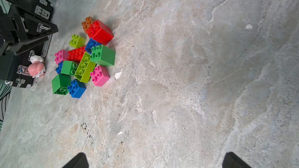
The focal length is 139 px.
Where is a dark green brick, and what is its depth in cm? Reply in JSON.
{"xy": [103, 55], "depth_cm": 29.3}
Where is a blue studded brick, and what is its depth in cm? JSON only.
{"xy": [77, 88], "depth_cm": 33.5}
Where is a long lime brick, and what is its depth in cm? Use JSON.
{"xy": [84, 67], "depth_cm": 34.6}
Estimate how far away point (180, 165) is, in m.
0.210
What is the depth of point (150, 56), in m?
0.276
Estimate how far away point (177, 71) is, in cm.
24.5
